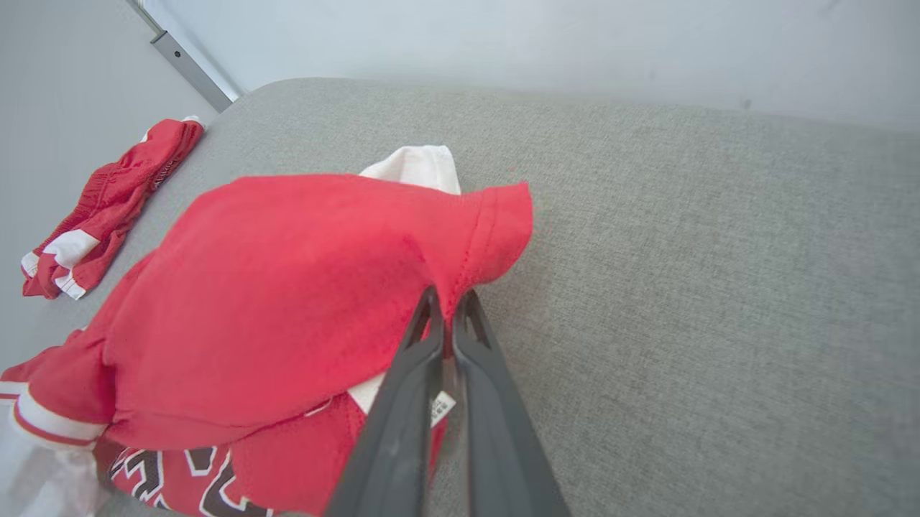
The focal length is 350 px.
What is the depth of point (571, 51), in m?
0.354
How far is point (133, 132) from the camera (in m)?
0.718
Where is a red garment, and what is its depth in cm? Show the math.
Pixel: (65, 266)
Edge pixels: (84, 187), (132, 226)
Span in the image = √((132 − 84)² + (226 − 187)²) = 62 px
Physical span ≈ 5.8 cm
Distance = focal length × physical span / span in the image = 350 × 5.8 / 62 = 32.7 cm
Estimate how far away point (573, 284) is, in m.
0.163
